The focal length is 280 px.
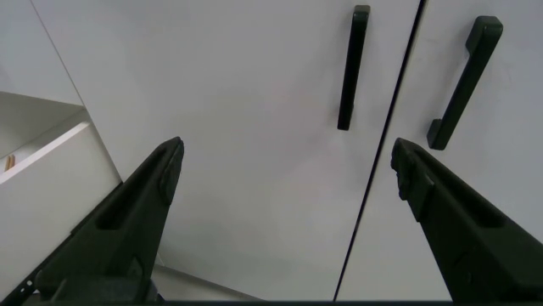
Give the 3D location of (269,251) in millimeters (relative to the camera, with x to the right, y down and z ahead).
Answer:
(-1, 162, 458)

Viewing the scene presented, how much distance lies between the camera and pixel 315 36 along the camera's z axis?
0.718ft

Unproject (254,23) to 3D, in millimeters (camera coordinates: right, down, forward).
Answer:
(-13, -106, 227)

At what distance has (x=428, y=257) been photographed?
0.350 meters

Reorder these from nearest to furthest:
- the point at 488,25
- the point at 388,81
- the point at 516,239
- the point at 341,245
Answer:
1. the point at 516,239
2. the point at 488,25
3. the point at 388,81
4. the point at 341,245

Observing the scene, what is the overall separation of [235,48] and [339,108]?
10.9 cm

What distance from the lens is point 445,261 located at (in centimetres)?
8.5

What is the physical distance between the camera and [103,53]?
0.988 feet

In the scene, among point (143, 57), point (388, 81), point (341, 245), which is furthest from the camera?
point (341, 245)

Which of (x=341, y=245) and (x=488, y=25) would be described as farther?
(x=341, y=245)

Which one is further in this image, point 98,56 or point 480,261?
point 98,56

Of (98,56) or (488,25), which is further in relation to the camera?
(98,56)

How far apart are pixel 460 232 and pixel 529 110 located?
0.205 meters

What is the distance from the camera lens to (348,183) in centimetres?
31.0

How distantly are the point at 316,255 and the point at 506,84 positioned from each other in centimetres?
31.8

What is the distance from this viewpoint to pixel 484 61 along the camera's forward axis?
0.617 ft

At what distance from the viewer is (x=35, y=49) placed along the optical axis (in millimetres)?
334

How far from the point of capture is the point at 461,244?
7.7cm

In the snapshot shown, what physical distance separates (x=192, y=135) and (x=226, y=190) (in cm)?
9.6

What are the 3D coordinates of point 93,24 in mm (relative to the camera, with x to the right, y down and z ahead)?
(-178, -130, 278)

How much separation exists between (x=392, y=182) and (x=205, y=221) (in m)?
0.305

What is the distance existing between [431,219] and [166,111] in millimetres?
303

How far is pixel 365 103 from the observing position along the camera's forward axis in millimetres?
244
